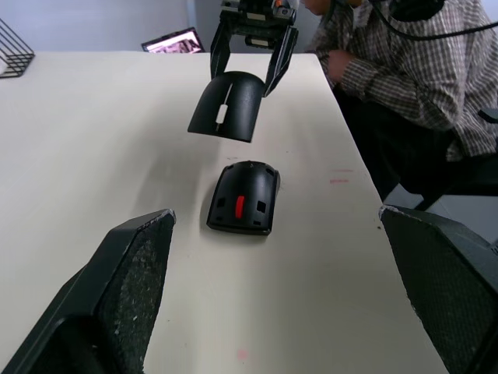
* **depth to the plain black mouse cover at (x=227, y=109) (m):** 0.251
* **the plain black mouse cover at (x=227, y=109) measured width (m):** 0.051
